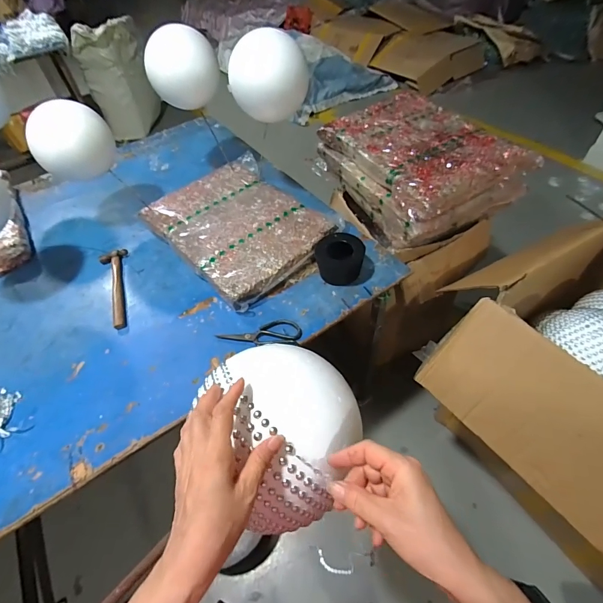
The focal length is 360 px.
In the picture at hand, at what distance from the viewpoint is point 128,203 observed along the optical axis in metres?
1.195

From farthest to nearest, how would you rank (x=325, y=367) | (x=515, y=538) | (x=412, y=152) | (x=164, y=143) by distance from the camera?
(x=164, y=143)
(x=515, y=538)
(x=412, y=152)
(x=325, y=367)

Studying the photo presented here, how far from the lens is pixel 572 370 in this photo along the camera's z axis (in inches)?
27.76

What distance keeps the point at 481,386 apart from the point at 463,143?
676 millimetres

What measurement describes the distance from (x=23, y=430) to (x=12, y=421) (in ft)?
0.115

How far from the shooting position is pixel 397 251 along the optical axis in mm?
1025

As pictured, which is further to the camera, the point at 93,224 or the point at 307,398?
the point at 93,224

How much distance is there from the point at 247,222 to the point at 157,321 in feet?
1.164

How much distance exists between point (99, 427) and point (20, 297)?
0.527 m

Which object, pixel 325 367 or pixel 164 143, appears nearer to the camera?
pixel 325 367

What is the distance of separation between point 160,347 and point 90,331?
19.9 centimetres

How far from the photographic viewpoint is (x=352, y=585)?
1111mm

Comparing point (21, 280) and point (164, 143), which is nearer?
point (21, 280)

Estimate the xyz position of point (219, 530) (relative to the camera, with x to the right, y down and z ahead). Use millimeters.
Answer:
(-60, 166, 260)

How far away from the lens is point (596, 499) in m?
0.677

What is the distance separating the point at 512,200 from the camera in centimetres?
103.0

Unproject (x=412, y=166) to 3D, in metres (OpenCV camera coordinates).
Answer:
(0.300, -0.364, 0.963)

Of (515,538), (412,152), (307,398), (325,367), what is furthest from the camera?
(515,538)

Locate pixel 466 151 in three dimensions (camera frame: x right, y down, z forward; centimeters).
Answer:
(45.5, -41.2, 98.3)

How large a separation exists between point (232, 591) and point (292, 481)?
108.0cm

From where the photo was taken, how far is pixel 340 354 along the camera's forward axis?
1483 mm

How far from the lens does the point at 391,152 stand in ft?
3.336

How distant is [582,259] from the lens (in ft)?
3.392
